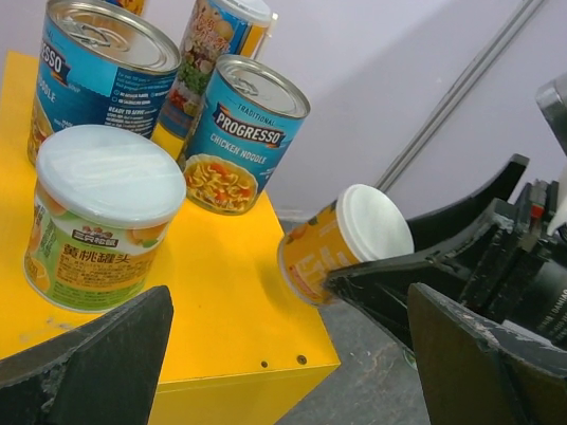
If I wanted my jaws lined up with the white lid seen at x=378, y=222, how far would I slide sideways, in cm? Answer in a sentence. Seen from the wrist camera, the white lid seen at x=378, y=222 is offset from the fingertips by 5.8 centimetres right.
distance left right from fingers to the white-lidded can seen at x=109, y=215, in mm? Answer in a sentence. The arm's lateral step to align the jaws with the white-lidded can seen at x=109, y=215 is 87 millimetres left.
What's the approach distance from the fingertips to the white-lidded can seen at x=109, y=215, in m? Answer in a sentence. Along where the gripper points, the separation between its tips and the white-lidded can seen at x=109, y=215 is 0.057 metres.
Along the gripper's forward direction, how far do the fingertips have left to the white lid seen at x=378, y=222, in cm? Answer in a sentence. The remaining forward travel before the fingers are even with the white lid seen at x=378, y=222 is 10.1 centimetres.
